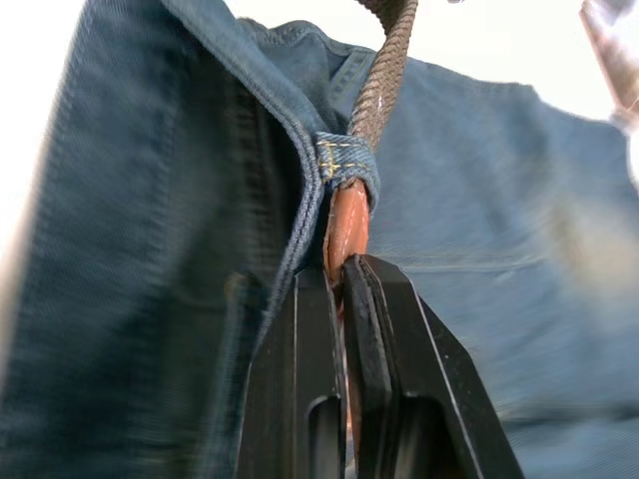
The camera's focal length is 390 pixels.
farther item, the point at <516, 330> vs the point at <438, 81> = The point at <438, 81>.
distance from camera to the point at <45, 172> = 150 millimeters.
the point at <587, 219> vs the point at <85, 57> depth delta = 148 millimeters.
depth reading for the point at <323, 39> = 259 millimeters.
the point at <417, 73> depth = 284 millimeters.
